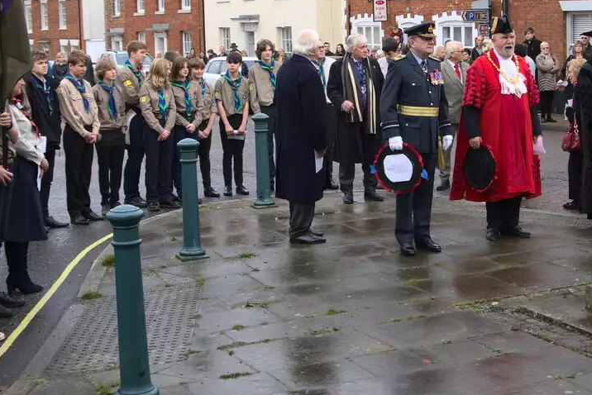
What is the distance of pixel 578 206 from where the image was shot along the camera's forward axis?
12067mm

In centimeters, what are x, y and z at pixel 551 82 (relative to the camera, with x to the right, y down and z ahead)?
(567, -255, 2272)

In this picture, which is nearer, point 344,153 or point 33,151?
point 33,151

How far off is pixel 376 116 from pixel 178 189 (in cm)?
345

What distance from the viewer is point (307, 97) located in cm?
1022

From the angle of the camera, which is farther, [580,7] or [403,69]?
[580,7]

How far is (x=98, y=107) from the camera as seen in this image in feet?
43.9

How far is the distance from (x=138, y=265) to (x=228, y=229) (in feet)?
18.3

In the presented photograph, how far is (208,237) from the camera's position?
36.8ft

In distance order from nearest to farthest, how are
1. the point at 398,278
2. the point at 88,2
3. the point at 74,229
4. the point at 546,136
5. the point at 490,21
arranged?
the point at 398,278, the point at 74,229, the point at 546,136, the point at 490,21, the point at 88,2

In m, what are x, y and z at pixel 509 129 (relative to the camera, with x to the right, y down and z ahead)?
(2.05, -0.65, 9.88)

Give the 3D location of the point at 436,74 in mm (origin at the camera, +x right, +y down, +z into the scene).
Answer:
(1336, -1170, 9866)

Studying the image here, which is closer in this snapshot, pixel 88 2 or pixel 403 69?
pixel 403 69

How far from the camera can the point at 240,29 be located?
4079 centimetres

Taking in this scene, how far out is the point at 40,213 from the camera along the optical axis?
31.4 ft

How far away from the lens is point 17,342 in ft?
26.2

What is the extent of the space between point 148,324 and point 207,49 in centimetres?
3632

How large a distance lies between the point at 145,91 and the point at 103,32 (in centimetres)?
4260

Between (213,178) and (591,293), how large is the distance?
10.4m

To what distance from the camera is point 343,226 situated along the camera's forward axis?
11.4m

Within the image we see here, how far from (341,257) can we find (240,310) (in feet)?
6.20

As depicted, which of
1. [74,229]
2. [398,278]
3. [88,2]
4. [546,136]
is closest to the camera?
[398,278]

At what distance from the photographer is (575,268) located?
28.6ft
